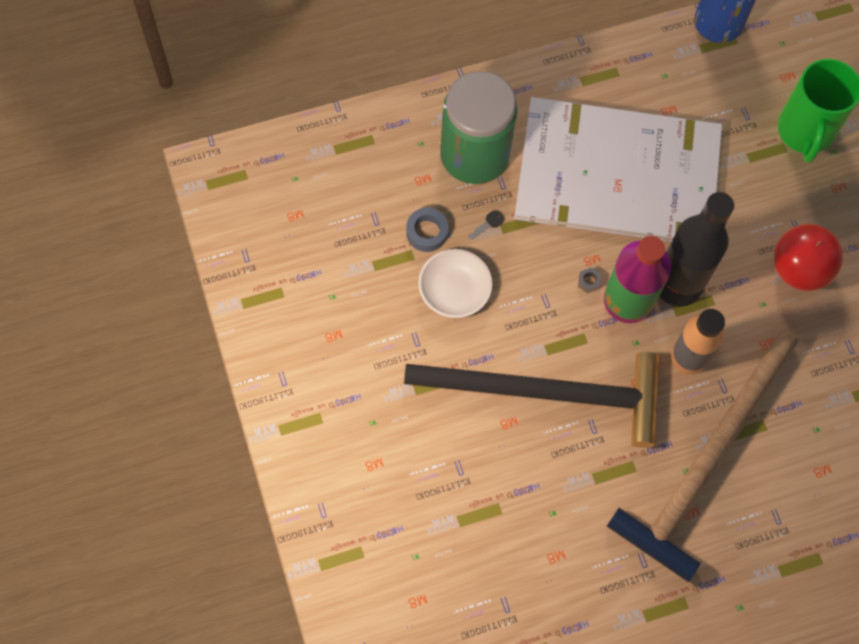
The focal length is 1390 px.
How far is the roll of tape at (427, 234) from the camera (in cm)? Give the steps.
Physical size ≈ 5.6 cm
Opposite edges: (427, 207), (427, 251)
Size in the image = 251 - 207 = 44 px
Depth = focal length * physical size / size in the image = 1390 * 5.6 / 44 = 176.9 cm
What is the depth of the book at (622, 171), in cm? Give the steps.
Physical size ≈ 24.3 cm
Opposite edges: (523, 158), (716, 185)
Size in the image = sqrt((716 - 523)^2 + (185 - 158)^2) = 195 px
Depth = focal length * physical size / size in the image = 1390 * 24.3 / 195 = 173.2 cm
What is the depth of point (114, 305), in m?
2.661
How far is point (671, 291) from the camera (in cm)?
165.7
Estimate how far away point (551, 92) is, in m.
1.787
